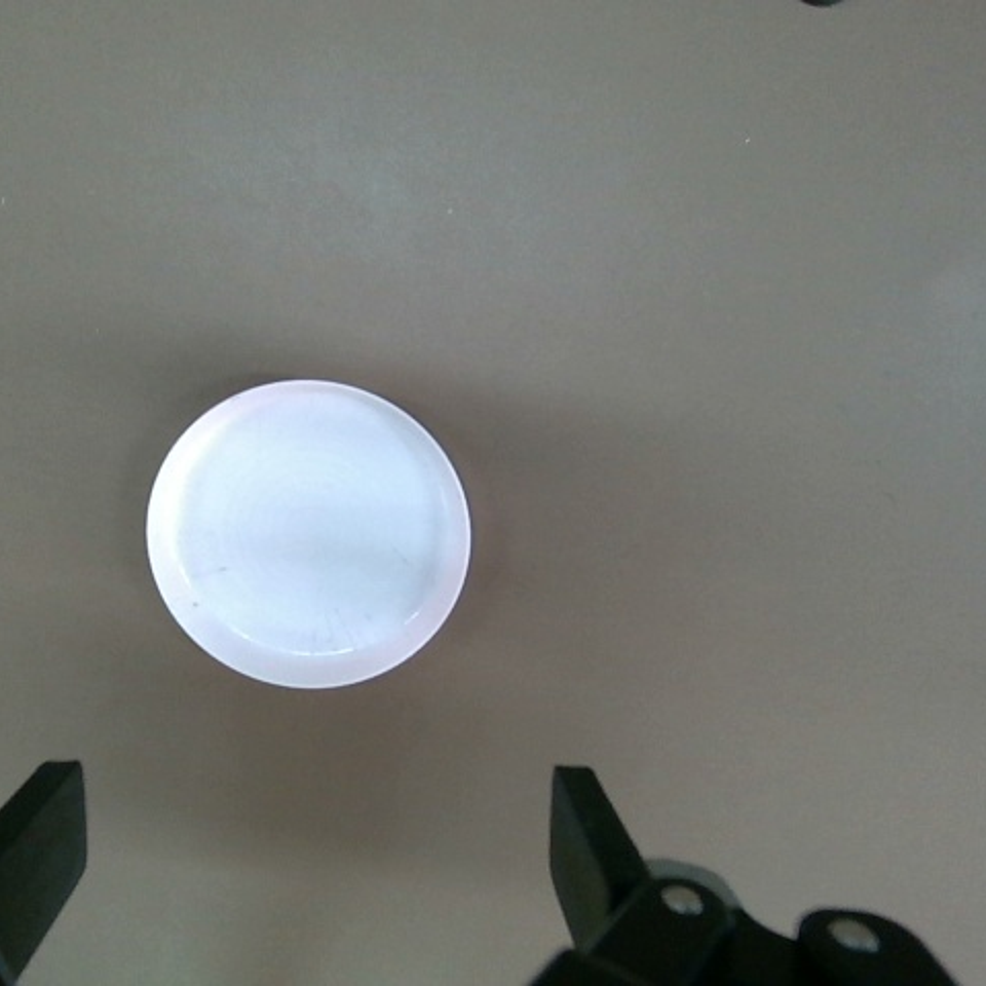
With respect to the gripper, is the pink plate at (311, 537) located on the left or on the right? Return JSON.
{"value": "left"}
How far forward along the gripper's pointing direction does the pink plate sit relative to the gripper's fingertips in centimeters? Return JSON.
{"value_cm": 30.7}
